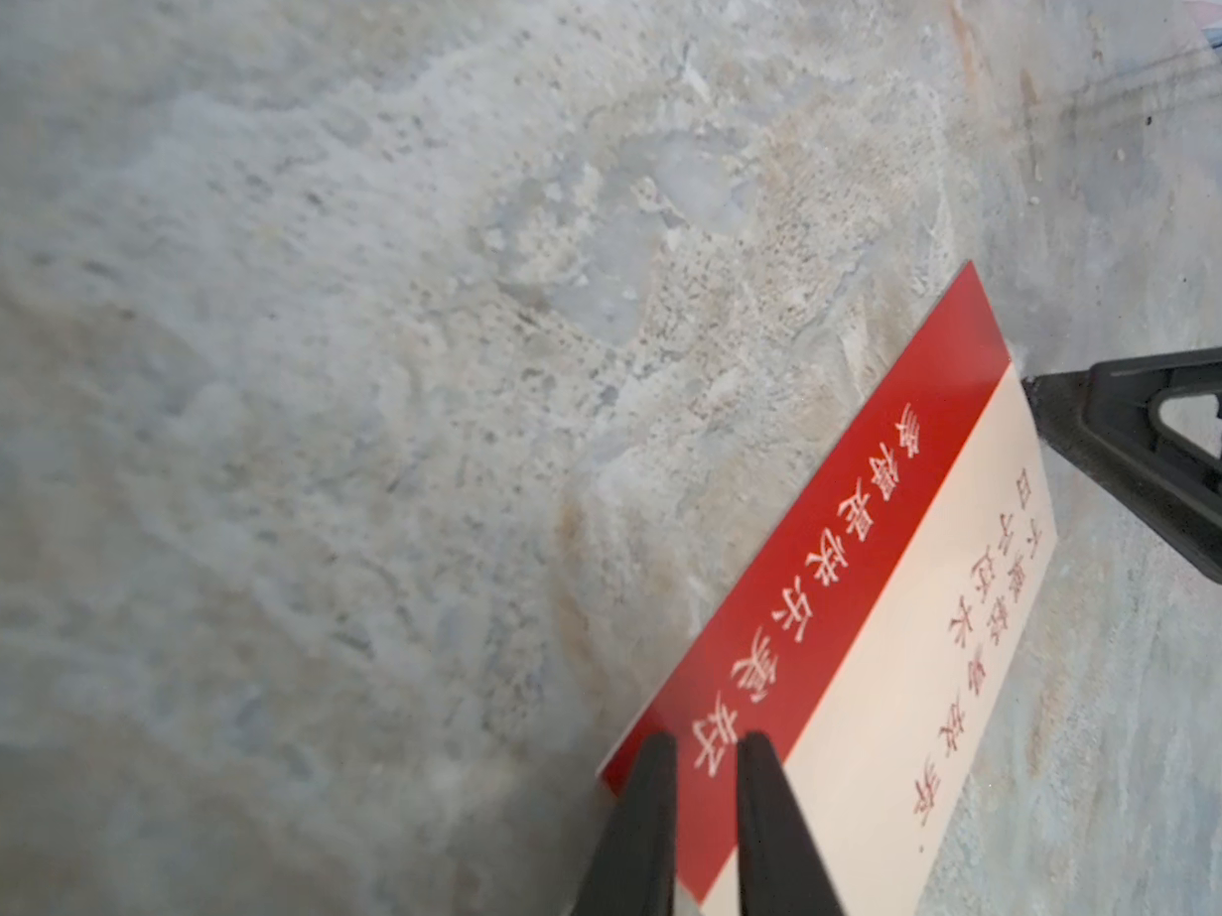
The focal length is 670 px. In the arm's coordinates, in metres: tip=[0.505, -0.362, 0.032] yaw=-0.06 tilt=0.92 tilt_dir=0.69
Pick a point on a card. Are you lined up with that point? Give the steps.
Card: at (857, 644)
Going straight down, the gripper lands at: (659, 734)
Gap right in the picture ~ 0.052 m
Gap up in the picture ~ 0.003 m
Picture right, in the arm's axes = (cos(yaw), sin(yaw)) = (cos(-0.06), sin(-0.06)) = (0.998, -0.060)
Picture up, in the arm's axes = (-sin(yaw), cos(yaw)) = (0.060, 0.998)
Move = gap right * picture right + gap up * picture up = 0.052 * (0.998, -0.060) + 0.003 * (0.060, 0.998) = (0.052, 0.000) m
Target = tip + move = (0.505, -0.362) + (0.052, 0.000) = (0.557, -0.362) m
Distance to move = sqrt(0.052**2 + 0.000**2) = 0.052 m
Lined up (within 0.02 m)? 0.052 >= 0.02, so no
